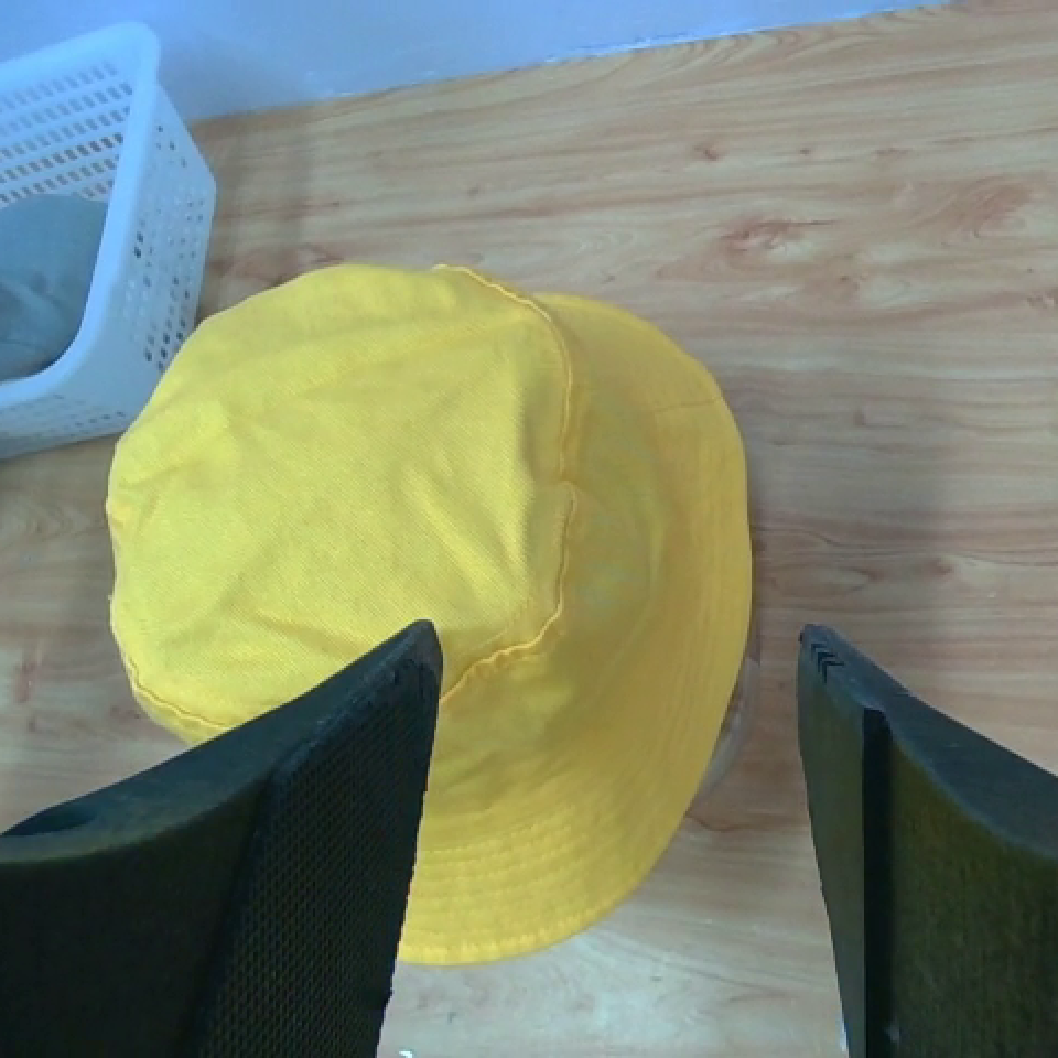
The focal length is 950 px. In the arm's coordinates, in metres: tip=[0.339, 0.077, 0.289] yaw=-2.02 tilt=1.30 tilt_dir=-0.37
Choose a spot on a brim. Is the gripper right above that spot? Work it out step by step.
Brim: pixel (527, 865)
Spot straight below the gripper: (836, 830)
Offset right in the picture: about -0.081 m
Offset up in the picture: about -0.020 m
Picture right, in the arm's axes = (cos(yaw), sin(yaw)) = (cos(-2.02), sin(-2.02)) = (-0.434, -0.901)
Picture up, in the arm's axes = (-sin(yaw), cos(yaw)) = (0.901, -0.434)
Move = offset right * picture right + offset up * picture up = -0.081 * (-0.434, -0.901) + (-0.020) * (0.901, -0.434) = (0.017, 0.082) m
New position = tip + move = (0.339, 0.077) + (0.017, 0.082) = (0.356, 0.159) m
Distance to move = sqrt(0.017^2 + 0.082^2) = 0.084 m
Lined up (within 0.02 m)? 0.084 >= 0.02, so no
